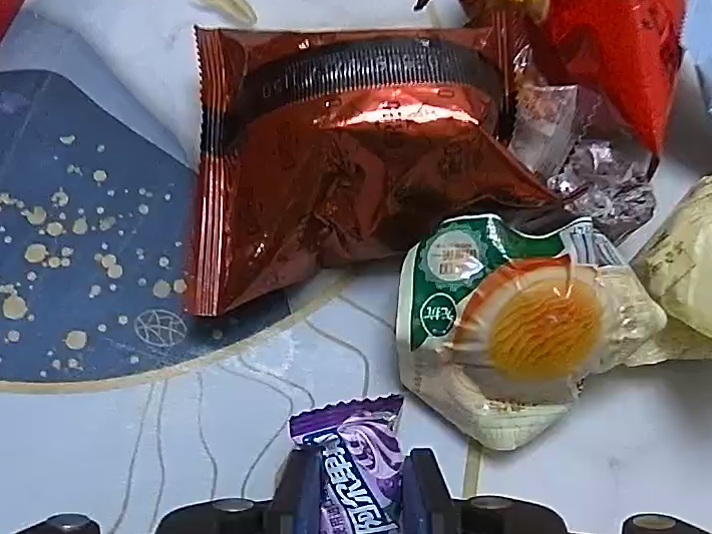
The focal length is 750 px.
Across the image, toward the red pouch, which way does the small purple candy need to go? Left or right?
Answer: right
To place the brown foil pack at the egg snack, which direction across the image would it travel, left or right?
Answer: right
Considering only the vertical axis of the image, is the red pouch down or up from the brown foil pack?
Answer: up
